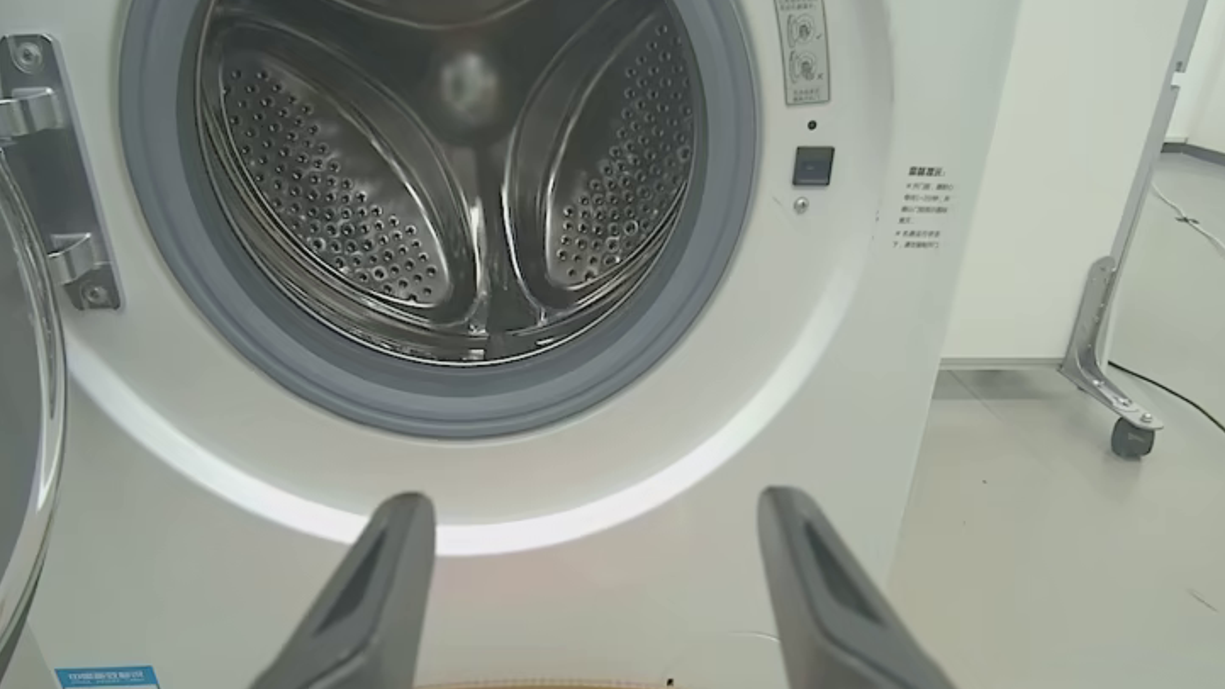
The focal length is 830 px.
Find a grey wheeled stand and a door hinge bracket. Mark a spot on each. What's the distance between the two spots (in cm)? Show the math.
Grey wheeled stand: pixel (1081, 365), depth ≈ 123.3 cm
Door hinge bracket: pixel (33, 116), depth ≈ 40.7 cm
Offset in the image plane ≈ 103.3 cm
Depth offset = 123.3 - 40.7 = 82.6 cm
Distance = √(offset in the image plane² + depth offset²) = √(103.3² + 82.6²) = 132.3 cm
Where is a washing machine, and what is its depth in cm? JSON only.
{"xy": [184, 158], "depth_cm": 44.4}
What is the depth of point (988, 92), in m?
0.441
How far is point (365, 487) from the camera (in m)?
0.539
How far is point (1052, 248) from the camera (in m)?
1.211
